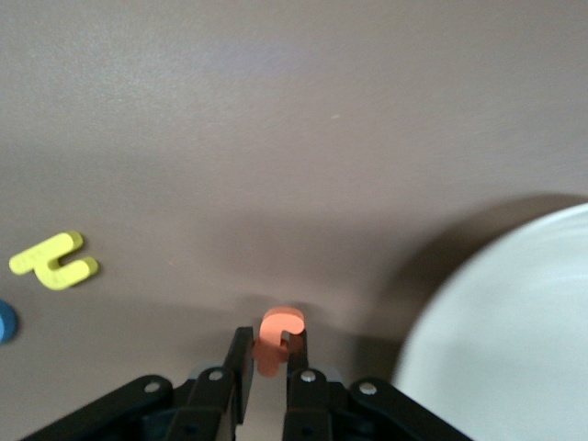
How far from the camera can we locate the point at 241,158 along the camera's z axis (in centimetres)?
16.5

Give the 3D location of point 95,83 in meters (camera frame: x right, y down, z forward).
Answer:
(-0.092, -0.063, 0.160)

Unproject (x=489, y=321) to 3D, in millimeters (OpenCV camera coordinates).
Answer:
(93, 48, 170)

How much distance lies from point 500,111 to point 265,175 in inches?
4.41

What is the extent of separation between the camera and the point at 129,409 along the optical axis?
0.329 feet

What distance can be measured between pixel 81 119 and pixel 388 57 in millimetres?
143

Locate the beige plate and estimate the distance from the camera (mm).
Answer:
(514,349), 173 mm

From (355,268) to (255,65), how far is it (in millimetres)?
105

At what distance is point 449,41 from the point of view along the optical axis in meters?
0.157

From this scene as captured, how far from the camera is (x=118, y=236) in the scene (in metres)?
0.171

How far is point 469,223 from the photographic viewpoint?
169mm

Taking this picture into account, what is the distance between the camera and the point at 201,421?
0.091 meters

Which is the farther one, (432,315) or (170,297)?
(170,297)

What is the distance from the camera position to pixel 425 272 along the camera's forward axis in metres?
0.173

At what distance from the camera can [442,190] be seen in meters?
0.167

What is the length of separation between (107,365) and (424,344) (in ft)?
0.518

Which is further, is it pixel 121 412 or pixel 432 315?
pixel 432 315
